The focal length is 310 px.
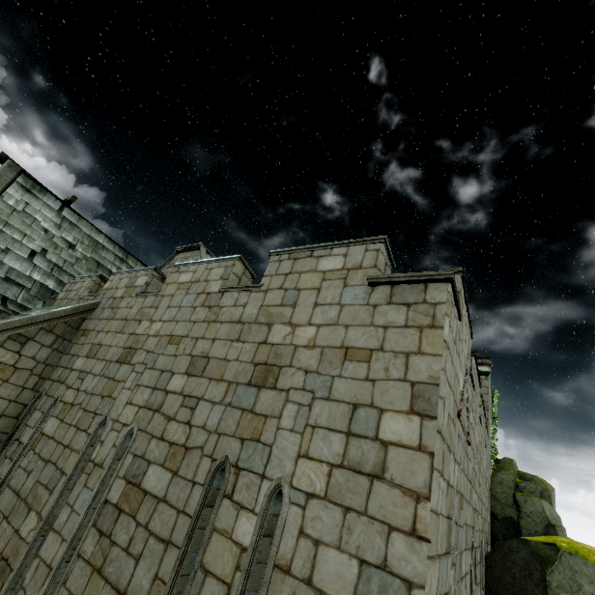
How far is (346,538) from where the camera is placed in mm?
3049

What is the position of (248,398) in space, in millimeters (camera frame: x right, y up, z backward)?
(-721, -1505, -4559)

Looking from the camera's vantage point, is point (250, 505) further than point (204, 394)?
No

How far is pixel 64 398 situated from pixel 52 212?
34.5 feet

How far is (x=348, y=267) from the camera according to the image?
5.08 m

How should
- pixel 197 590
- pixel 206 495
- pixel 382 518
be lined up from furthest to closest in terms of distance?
pixel 206 495, pixel 197 590, pixel 382 518

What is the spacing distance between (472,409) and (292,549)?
5.24 metres

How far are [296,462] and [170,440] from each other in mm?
2303

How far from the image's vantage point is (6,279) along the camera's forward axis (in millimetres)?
10517

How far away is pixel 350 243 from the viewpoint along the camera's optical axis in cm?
537

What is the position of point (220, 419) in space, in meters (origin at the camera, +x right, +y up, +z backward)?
(-1.15, -1.84, -4.59)

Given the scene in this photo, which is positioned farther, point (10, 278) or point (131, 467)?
point (10, 278)

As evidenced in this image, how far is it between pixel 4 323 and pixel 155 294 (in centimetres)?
350

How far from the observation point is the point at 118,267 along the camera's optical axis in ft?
51.6

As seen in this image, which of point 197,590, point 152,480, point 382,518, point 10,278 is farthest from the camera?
point 10,278

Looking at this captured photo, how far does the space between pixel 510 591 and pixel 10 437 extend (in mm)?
13905

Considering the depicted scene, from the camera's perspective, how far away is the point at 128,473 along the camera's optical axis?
191 inches

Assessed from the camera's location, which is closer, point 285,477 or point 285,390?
point 285,477

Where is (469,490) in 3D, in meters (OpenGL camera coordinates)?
(3.31, -3.71, -5.91)

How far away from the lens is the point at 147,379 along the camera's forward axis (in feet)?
19.6

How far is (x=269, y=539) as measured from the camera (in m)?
3.54

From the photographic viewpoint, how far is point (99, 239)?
15512 mm

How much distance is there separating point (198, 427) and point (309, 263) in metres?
3.27
